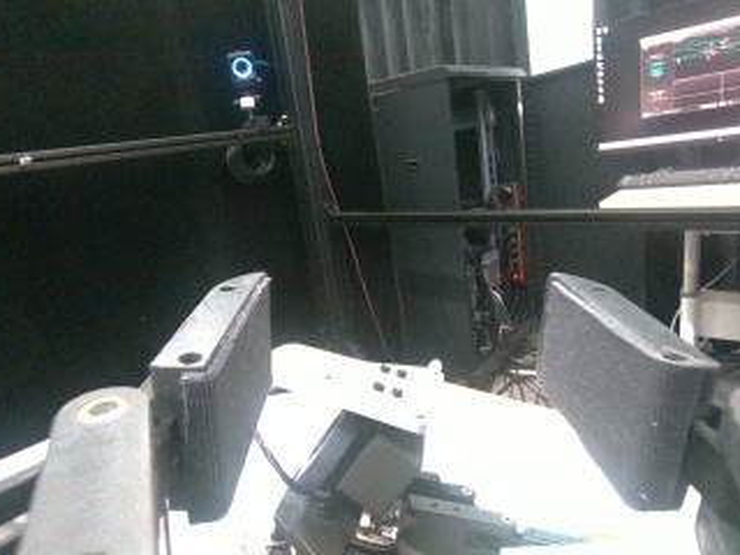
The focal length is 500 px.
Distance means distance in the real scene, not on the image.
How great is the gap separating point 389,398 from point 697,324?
5.613ft

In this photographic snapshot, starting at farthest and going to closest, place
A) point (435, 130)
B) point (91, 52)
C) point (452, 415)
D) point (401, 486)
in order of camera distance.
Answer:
point (435, 130) > point (91, 52) > point (452, 415) > point (401, 486)

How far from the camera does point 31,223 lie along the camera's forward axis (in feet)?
3.611

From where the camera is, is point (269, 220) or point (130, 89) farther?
point (269, 220)

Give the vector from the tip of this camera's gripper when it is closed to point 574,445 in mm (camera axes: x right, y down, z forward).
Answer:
(195, 157, 384)

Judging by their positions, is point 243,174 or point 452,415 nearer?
point 452,415

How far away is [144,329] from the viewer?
1.322 meters

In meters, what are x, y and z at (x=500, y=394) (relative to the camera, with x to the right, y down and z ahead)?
(0.478, 0.429, 1.862)

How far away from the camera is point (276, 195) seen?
162.9 centimetres

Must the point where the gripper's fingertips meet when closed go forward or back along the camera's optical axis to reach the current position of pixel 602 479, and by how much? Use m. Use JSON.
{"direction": "forward", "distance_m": 0.309}

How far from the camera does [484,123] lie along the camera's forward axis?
213.4 centimetres

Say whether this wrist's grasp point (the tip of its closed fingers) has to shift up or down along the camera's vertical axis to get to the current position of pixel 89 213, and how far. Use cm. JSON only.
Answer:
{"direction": "up", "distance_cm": 16.2}

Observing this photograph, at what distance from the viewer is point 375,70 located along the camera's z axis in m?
2.291

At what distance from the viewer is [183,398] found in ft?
0.221

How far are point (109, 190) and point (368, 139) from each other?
2.500 feet

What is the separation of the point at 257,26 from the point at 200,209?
0.605 metres

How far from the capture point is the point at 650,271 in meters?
1.703

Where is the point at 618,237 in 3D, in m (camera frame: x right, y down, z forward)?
(0.862, -0.141, 1.773)

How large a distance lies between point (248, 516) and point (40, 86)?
3.705 feet

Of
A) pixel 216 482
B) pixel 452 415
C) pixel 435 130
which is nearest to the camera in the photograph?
pixel 216 482

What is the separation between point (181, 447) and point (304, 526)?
0.438 feet

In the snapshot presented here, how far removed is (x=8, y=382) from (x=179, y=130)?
0.753 metres

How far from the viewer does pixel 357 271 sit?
5.720ft

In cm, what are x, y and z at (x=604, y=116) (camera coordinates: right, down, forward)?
(70.8, -48.6, 153.7)

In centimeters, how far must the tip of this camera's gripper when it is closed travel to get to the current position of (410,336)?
192.1

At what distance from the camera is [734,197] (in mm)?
1121

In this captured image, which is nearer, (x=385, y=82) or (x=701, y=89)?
(x=701, y=89)
